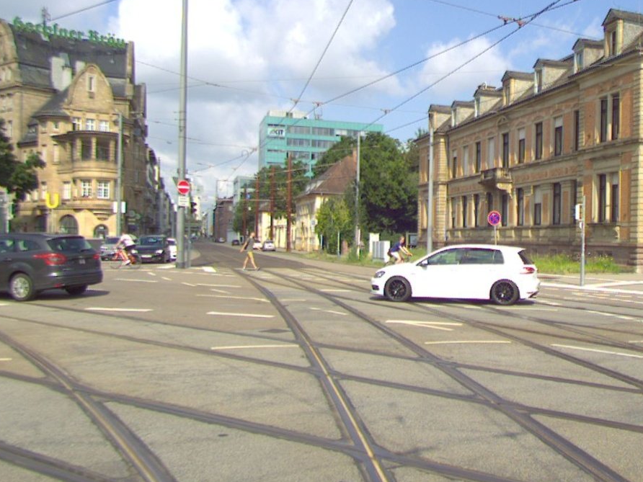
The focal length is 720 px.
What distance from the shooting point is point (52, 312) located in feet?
46.7

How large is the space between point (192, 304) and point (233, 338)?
17.4ft

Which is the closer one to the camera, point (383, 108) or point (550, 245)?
point (383, 108)

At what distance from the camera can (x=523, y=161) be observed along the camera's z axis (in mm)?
47985

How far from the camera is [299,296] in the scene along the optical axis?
717 inches

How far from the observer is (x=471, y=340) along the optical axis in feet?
33.5

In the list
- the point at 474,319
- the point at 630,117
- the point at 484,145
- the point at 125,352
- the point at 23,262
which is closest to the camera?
the point at 125,352

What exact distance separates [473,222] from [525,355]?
162 ft

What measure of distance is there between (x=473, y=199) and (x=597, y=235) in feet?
65.9

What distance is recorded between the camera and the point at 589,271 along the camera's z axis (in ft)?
108

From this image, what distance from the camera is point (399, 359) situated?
868 centimetres

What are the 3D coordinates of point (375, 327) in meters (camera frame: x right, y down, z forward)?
(0.94, 1.39, 11.95)

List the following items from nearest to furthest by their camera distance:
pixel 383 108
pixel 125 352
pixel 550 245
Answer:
1. pixel 125 352
2. pixel 383 108
3. pixel 550 245

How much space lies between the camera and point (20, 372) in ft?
27.0

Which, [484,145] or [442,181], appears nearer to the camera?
[484,145]

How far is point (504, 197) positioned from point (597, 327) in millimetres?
40748

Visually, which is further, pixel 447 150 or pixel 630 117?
pixel 447 150

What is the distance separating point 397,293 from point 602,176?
24916mm

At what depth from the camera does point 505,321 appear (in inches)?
501

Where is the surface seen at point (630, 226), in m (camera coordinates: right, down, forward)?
(15.67, -0.72, 34.52)

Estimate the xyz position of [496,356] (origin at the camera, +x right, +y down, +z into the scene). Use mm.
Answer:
(2206, 1400, 8781)

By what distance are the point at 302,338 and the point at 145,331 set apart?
2.49 metres

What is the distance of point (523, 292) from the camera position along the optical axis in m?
16.2
